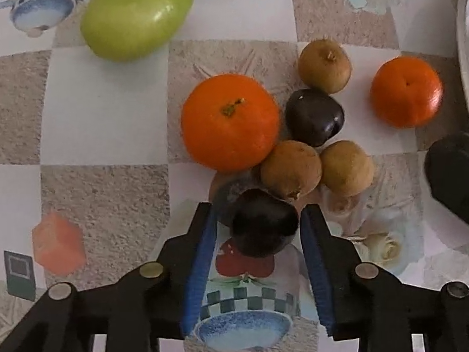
Q: Should the operator aim the camera further right or left to push the green mango out of the frame sooner?
A: right
Q: Discarding the one that sits higher in the picture, which of the orange located at x=229, y=121 or the green mango is kept?
A: the orange
Q: Suppose the right side of the image were blacked out. Would the green mango be hidden?
A: no
Q: Using top-left origin pixel coordinates, which of the green mango or the dark plum has the minimum vertical coordinate?
A: the green mango
